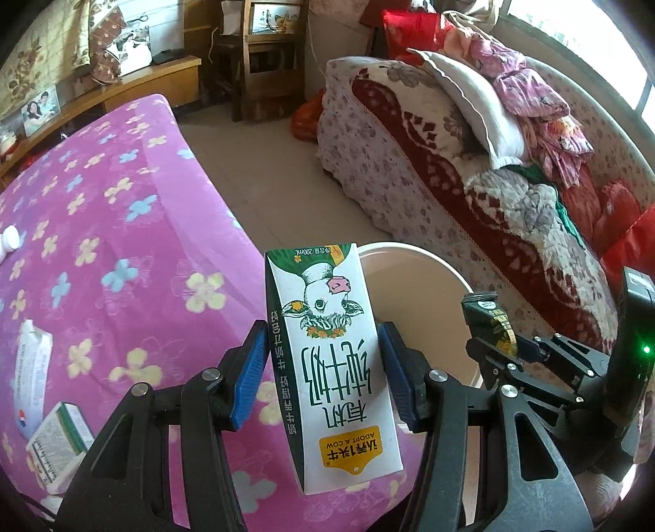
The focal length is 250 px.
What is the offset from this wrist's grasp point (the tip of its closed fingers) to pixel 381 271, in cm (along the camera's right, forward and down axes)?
(9.2, 27.1, -2.8)

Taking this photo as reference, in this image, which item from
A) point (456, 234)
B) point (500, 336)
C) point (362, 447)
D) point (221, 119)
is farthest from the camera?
point (221, 119)

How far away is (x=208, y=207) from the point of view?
243 mm

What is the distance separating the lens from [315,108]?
1.037 metres

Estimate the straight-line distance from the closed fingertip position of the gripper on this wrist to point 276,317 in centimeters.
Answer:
3.3

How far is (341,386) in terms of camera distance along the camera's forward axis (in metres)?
0.098

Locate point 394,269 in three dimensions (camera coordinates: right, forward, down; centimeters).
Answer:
(11.4, 39.8, 0.3)

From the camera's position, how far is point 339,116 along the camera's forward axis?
722 mm

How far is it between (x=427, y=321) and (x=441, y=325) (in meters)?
0.036

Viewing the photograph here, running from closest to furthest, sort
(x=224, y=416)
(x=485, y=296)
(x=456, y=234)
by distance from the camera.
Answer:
(x=224, y=416) < (x=485, y=296) < (x=456, y=234)

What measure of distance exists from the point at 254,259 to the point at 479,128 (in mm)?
572

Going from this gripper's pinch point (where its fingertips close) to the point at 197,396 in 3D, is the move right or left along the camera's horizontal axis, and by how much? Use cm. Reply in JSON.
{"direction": "left", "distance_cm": 3.9}

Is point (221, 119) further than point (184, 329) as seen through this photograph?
Yes

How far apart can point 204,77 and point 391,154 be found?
4.404 feet

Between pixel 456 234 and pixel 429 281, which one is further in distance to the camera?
pixel 456 234

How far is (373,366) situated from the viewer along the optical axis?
0.103 m

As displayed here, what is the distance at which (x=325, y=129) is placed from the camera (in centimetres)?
82.7

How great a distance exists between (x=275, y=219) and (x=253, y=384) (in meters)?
0.792

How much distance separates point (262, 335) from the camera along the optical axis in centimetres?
10.6

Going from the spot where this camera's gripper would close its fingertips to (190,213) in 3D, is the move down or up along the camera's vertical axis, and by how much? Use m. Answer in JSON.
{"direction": "up", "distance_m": 0.091}

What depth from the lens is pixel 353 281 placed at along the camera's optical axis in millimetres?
119

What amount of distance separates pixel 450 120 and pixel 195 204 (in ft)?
1.938

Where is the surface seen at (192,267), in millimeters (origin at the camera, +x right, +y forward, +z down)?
(-117, 202, 0)

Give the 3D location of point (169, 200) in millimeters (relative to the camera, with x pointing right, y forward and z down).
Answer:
(-176, 240, -76)

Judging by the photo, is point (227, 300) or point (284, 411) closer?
point (284, 411)

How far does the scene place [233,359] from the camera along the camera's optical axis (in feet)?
0.283
